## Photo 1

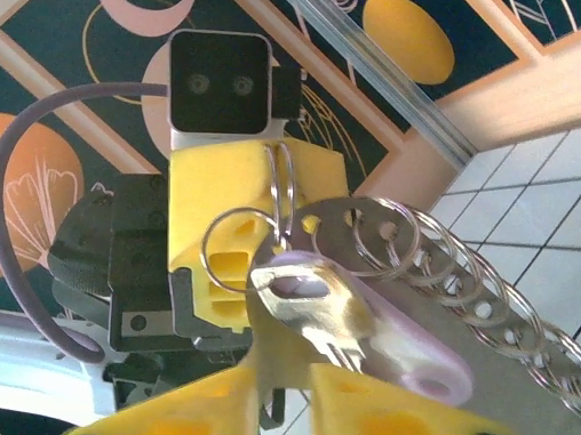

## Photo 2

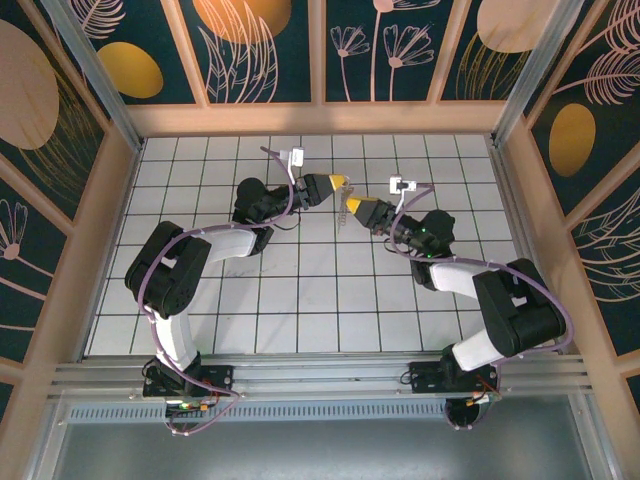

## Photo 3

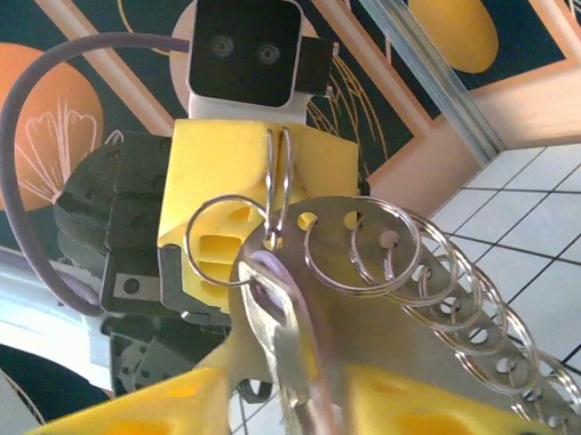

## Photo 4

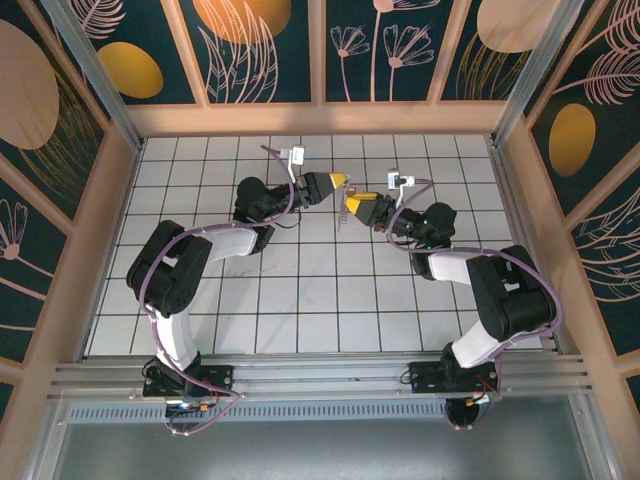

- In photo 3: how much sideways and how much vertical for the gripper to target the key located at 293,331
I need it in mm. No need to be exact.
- 2mm right and 13mm up, roughly.
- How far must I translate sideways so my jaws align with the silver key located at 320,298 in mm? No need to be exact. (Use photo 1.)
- Close to 9mm right.
